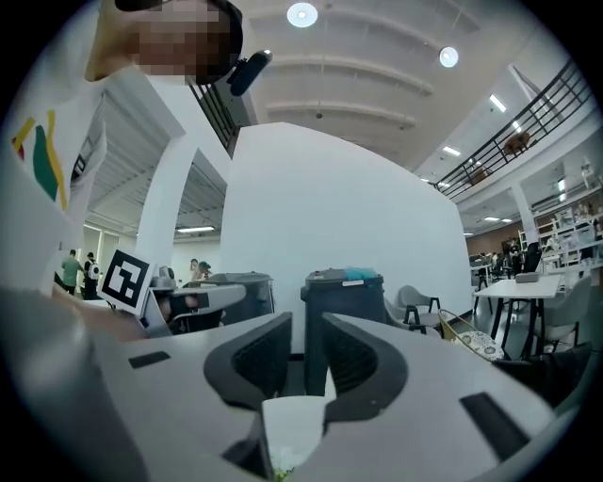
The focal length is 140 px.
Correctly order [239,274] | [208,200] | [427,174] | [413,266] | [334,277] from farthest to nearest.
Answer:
[427,174]
[208,200]
[413,266]
[239,274]
[334,277]

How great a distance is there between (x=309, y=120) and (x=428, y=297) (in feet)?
18.691

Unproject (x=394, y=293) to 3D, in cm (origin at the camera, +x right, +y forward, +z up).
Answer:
(110.9, 155.3, -64.6)

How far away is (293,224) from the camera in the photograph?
5.643ft

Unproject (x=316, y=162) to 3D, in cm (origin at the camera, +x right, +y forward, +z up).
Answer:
(16.0, 191.6, 115.2)

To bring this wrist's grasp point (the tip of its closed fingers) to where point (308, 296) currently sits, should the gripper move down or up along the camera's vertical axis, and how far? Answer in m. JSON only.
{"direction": "down", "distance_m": 0.308}

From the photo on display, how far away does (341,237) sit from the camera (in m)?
1.688

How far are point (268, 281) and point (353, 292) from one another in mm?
657

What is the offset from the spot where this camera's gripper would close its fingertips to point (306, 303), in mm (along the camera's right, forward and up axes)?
(18, 830, -376)

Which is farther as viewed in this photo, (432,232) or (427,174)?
(427,174)

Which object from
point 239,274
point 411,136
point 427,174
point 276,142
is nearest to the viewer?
point 239,274

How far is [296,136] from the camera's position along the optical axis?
204.7cm

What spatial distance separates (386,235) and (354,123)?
4711 millimetres

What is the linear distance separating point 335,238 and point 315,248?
0.903ft

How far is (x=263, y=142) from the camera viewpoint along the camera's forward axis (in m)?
2.030

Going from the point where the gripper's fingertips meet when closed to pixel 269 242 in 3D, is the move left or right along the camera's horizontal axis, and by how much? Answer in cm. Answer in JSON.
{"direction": "left", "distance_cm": 41.4}

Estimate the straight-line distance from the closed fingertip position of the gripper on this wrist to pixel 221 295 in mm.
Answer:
121

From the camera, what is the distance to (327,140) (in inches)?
79.81

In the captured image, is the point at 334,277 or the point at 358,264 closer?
the point at 334,277

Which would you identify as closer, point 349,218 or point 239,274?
point 239,274

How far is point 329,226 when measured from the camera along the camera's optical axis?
5.628 feet

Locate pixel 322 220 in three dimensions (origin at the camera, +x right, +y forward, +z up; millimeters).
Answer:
(216, 1729, 254)

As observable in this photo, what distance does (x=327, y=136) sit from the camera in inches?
80.71

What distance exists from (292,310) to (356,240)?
1.114 meters

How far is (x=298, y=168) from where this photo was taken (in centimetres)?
189.3

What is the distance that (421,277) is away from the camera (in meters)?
1.589

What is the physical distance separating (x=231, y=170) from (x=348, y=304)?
2.313 metres
